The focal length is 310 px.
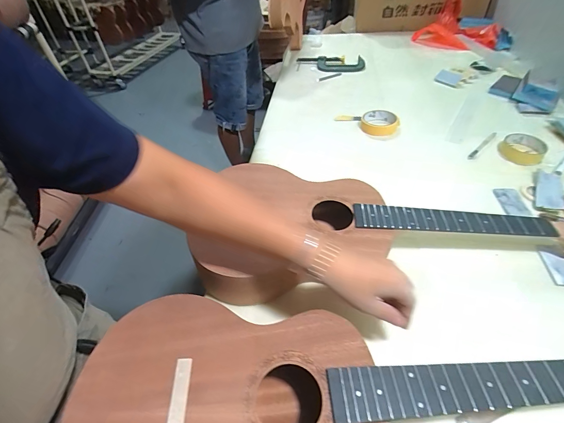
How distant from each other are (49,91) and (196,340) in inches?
10.36

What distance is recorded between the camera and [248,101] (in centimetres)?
156.4

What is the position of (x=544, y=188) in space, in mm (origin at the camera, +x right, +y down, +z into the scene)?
(471, -41, 557)

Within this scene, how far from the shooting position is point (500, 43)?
3.363 ft

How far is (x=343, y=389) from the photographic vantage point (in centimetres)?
29.9

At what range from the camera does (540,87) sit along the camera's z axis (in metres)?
0.766

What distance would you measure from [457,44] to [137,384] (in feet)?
4.331

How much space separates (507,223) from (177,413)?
0.484 metres

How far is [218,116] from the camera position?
1419 mm

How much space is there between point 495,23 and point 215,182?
1219mm

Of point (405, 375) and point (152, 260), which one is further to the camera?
point (152, 260)

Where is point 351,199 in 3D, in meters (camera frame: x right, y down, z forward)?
(0.110, -0.018, 0.491)

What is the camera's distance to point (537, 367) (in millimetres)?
313

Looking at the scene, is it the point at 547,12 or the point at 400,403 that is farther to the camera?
the point at 547,12

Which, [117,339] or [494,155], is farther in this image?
[494,155]

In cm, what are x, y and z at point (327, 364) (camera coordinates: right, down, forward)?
(4.7, 15.7, 31.9)

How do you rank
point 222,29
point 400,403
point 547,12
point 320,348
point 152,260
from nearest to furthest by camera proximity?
point 400,403
point 320,348
point 152,260
point 547,12
point 222,29

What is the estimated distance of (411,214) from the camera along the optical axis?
46.7 cm

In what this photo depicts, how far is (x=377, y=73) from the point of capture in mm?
1047

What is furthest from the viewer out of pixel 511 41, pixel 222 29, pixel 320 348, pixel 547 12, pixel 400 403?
pixel 222 29

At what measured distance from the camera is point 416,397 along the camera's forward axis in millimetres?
294

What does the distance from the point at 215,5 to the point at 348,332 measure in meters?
1.235

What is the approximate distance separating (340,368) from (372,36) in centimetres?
130.8
